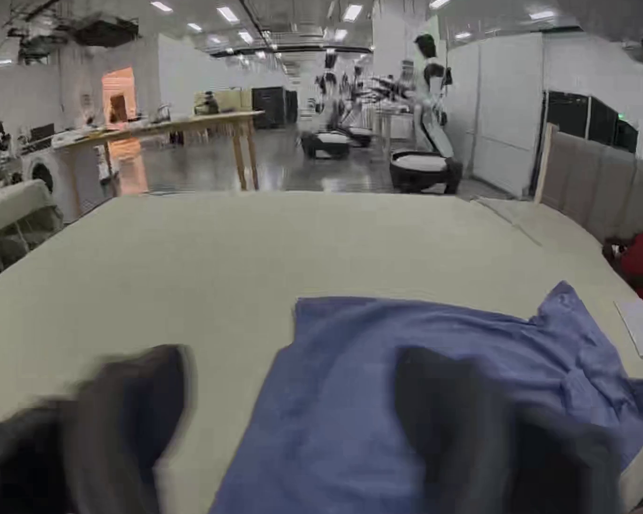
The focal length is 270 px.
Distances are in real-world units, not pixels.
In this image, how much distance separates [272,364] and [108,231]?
0.736 meters

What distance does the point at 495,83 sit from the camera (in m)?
2.200

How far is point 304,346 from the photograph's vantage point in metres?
0.383

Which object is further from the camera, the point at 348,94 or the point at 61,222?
the point at 348,94

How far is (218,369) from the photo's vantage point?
33.4 cm

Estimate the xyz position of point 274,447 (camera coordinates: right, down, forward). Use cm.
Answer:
(-4.4, 21.4, 24.9)

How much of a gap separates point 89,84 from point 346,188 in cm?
771.9

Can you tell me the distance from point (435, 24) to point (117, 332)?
416.9cm

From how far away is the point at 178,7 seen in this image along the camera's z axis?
4083mm

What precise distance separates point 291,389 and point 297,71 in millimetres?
8358

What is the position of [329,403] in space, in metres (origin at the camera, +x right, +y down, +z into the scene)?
(0.014, 0.182, 0.306)

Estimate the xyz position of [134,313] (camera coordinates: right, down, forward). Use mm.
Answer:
(-335, 112, 403)

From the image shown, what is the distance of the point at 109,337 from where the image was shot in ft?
1.130

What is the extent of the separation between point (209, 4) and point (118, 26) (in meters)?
2.440

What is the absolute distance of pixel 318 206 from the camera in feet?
2.872

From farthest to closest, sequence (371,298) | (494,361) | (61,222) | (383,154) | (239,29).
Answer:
(239,29) > (383,154) > (61,222) > (371,298) > (494,361)

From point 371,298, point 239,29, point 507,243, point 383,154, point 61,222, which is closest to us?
point 371,298

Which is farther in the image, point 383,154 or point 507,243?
point 383,154

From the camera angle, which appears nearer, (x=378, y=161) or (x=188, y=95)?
(x=378, y=161)

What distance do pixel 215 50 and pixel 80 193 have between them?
675.7 centimetres

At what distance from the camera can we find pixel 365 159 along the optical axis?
3.761 metres

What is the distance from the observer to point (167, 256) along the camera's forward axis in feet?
1.893

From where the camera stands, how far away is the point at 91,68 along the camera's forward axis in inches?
160.74
